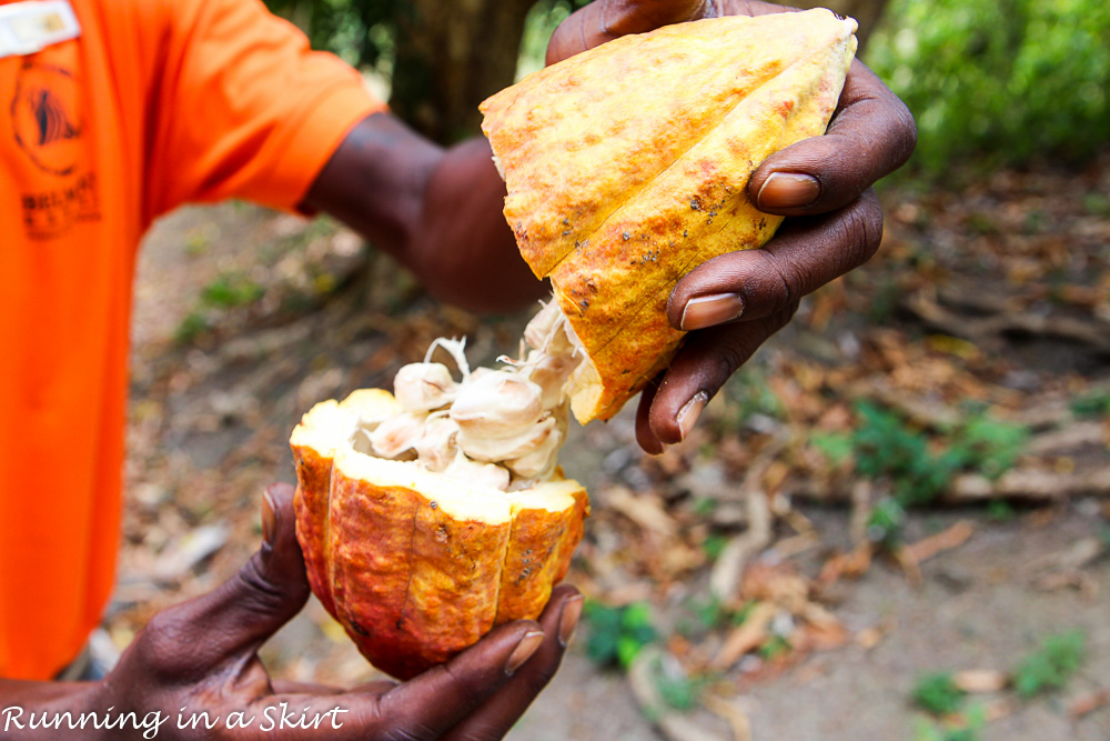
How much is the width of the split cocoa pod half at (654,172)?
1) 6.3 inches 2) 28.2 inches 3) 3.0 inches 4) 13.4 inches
3) 3.0 inches
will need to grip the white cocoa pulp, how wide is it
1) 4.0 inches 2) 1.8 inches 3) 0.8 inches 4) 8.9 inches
2) 1.8 inches
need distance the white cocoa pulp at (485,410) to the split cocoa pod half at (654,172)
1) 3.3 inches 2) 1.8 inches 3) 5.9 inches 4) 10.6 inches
1) 3.3 inches
